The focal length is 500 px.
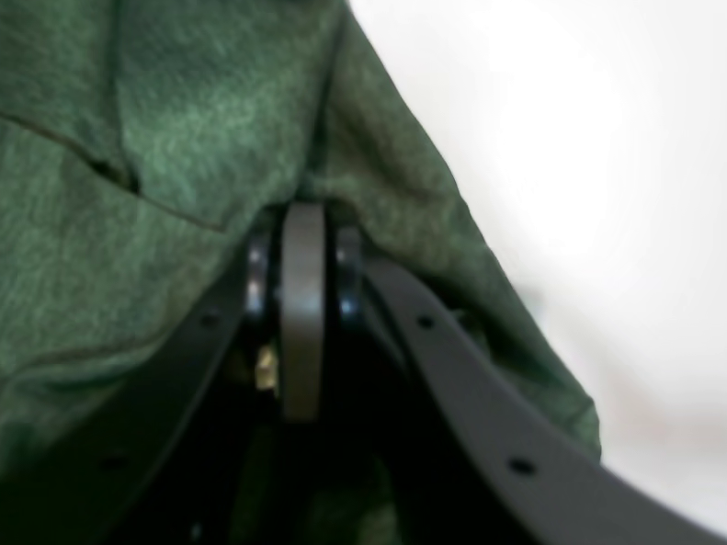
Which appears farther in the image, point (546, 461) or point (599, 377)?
point (599, 377)

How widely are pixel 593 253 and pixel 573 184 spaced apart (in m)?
0.016

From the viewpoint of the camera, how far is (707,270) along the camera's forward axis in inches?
4.57

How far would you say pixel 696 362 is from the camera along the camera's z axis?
119 mm

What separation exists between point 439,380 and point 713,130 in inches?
3.40

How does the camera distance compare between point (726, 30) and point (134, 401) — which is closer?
point (134, 401)

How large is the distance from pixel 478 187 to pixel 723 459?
8.6 centimetres

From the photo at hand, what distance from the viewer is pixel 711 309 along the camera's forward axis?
0.385 ft

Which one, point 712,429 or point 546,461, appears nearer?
point 546,461

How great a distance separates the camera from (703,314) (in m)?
0.118

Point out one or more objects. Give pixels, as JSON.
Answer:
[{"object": "cloth", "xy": [2, 230]}]

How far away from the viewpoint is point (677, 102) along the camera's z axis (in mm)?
111

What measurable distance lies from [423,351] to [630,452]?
76 mm

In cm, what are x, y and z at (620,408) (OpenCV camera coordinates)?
(5.8, 3.1, 12.1)

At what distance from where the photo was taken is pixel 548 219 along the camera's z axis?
114mm

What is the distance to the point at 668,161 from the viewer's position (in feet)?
0.369

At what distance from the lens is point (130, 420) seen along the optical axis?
0.197 feet

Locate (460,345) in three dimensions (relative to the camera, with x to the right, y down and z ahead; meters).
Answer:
(0.015, 0.011, 0.079)
